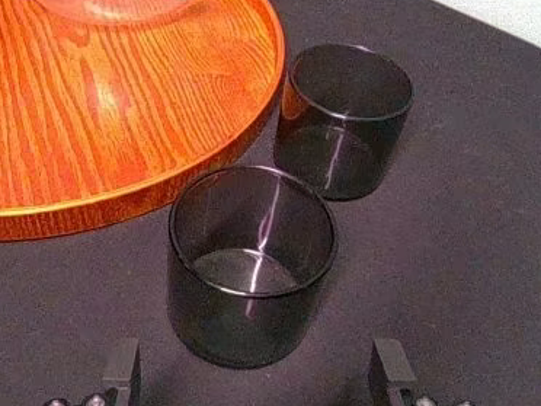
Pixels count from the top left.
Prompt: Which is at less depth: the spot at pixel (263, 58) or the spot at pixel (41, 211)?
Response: It looks like the spot at pixel (41, 211) is nearer.

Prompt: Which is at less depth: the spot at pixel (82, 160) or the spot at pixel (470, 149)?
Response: It looks like the spot at pixel (82, 160) is nearer.

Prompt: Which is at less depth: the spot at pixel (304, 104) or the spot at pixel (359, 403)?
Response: It looks like the spot at pixel (359, 403) is nearer.

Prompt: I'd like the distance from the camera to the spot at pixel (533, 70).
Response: About 42.5 centimetres from the camera.

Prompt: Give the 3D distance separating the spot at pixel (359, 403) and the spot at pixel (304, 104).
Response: It's about 14.0 centimetres.

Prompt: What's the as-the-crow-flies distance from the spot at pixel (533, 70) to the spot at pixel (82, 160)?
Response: The distance is about 32.5 centimetres.

